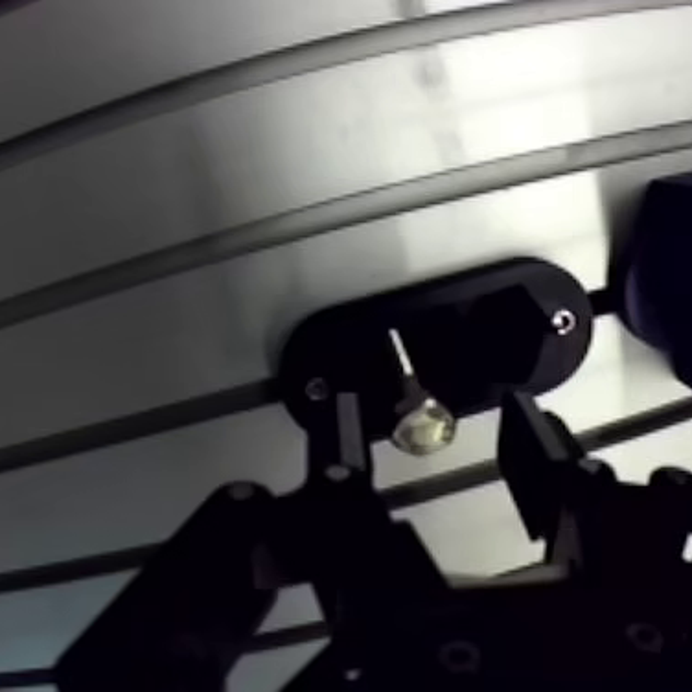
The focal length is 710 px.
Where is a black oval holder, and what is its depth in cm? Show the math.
Location: (472, 315)
Endpoints: (281, 393), (592, 309)
Apparent size = sqrt((592 - 281)^2 + (393 - 309)^2) = 322 px
Actual size: about 10.4 cm
Distance = focal length * actual size / apparent size = 710 * 10.4 / 322 = 22.9 cm
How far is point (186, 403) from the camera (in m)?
0.24
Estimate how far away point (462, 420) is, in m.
0.24
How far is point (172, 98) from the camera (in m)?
0.21
